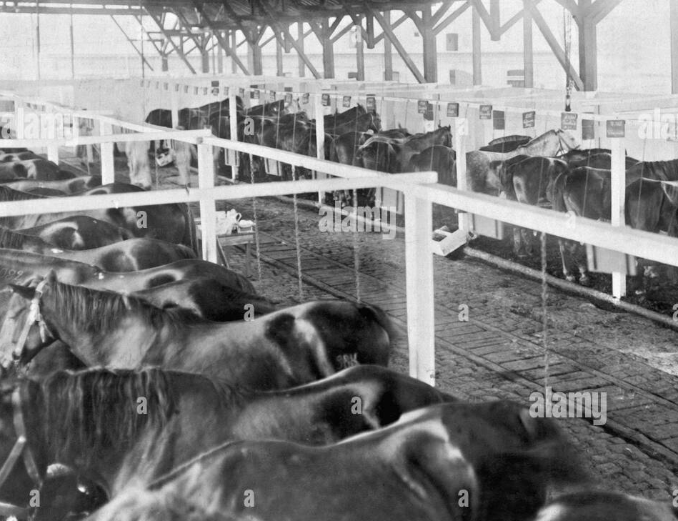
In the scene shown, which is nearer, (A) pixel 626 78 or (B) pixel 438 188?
(B) pixel 438 188

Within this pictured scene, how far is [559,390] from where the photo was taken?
21.2 ft

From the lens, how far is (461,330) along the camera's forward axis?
26.9 ft

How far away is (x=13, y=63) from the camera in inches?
1490

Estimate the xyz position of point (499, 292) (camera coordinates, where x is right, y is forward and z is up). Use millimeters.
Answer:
(1623, 9645, -326)

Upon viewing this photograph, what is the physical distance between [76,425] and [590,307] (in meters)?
6.93

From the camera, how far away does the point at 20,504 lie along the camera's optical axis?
2.57 meters

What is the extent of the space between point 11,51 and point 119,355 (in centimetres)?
3819

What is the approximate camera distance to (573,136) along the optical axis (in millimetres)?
13722

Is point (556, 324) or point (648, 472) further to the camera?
point (556, 324)

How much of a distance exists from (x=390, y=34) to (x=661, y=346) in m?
12.8

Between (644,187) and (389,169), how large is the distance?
17.7ft

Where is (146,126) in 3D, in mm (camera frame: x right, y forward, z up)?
(-1369, 6818, 952)

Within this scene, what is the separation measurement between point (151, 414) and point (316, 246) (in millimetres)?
9321

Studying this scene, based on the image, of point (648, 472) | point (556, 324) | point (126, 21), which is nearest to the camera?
point (648, 472)

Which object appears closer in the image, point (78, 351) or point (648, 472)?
point (78, 351)

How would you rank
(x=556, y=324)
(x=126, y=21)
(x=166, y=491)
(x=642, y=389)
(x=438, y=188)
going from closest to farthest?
(x=166, y=491), (x=438, y=188), (x=642, y=389), (x=556, y=324), (x=126, y=21)

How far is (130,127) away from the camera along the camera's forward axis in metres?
6.95

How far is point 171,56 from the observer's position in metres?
39.7

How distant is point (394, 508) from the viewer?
6.91ft

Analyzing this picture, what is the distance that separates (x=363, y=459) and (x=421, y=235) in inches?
46.1

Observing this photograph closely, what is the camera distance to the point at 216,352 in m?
3.21

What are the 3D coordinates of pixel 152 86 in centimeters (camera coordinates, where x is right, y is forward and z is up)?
(-451, 2312, 422)
